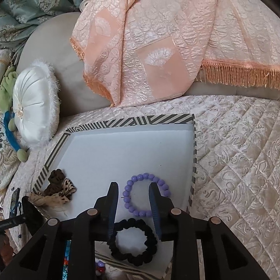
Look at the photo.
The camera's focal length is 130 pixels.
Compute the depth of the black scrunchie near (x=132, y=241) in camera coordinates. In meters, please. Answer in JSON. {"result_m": 0.133}
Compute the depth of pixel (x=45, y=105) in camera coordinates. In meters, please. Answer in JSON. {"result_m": 0.365}
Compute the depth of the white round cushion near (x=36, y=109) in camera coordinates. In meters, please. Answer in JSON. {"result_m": 0.358}
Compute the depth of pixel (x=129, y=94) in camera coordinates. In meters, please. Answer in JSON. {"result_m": 0.352}
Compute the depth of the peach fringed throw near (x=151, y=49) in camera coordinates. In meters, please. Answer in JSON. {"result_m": 0.242}
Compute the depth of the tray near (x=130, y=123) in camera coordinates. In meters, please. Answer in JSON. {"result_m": 0.256}
